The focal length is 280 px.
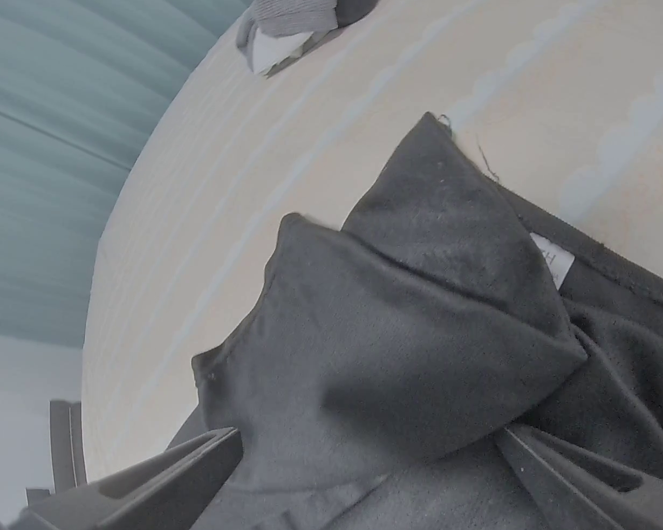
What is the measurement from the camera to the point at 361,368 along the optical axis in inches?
4.60

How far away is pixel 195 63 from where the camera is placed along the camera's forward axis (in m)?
1.131

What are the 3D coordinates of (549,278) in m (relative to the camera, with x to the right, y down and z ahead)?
(0.075, 0.003, 0.079)

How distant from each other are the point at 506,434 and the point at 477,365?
26 mm

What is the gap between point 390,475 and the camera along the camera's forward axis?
0.090 metres

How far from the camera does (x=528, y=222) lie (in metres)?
0.093

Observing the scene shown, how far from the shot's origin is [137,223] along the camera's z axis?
562mm

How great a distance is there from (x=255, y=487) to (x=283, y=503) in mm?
24

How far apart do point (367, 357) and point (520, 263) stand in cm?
7.3

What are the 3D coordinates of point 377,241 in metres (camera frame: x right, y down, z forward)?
(0.022, -0.011, 0.133)

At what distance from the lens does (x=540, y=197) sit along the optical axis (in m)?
0.095

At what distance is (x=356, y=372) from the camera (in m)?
0.118

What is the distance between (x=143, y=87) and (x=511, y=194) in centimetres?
163.0

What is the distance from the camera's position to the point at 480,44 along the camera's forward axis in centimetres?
13.6

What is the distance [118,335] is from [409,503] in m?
0.556

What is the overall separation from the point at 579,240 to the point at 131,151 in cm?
176.5

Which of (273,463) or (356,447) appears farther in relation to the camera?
(273,463)

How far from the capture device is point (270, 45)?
0.888 ft

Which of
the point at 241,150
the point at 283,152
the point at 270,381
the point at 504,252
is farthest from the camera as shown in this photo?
the point at 241,150

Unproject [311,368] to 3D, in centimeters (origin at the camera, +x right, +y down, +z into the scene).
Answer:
(-1.0, 5.1, 13.3)

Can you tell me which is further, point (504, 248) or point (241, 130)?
point (241, 130)

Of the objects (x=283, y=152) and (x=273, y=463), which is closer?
(x=273, y=463)

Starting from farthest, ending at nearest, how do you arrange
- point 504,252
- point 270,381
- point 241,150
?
point 241,150
point 270,381
point 504,252
